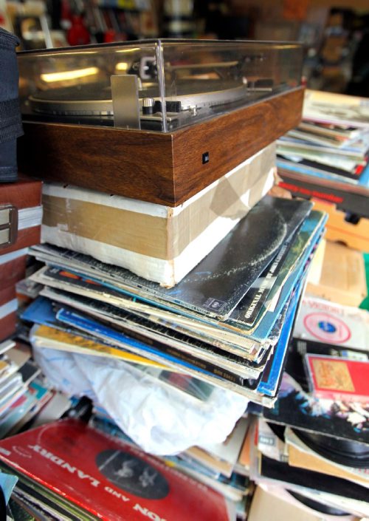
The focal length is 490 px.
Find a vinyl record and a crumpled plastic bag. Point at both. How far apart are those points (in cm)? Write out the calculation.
Vinyl record: at (316, 505), depth ≈ 83.1 cm
Crumpled plastic bag: at (144, 402), depth ≈ 83.4 cm
Difference in the image plane ≈ 34.2 cm
Depth difference = 83.4 − 83.1 = 0.3 cm
Total distance = √(difference in the image plane² + depth difference²) = √(34.2² + 0.3²) = 34.2 cm
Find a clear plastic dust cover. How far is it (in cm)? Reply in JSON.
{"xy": [153, 82], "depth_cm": 71.5}
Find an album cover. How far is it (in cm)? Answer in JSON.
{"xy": [277, 272], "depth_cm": 77.7}
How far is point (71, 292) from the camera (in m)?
0.821
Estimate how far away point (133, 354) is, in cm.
81.3
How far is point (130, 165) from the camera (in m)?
0.639
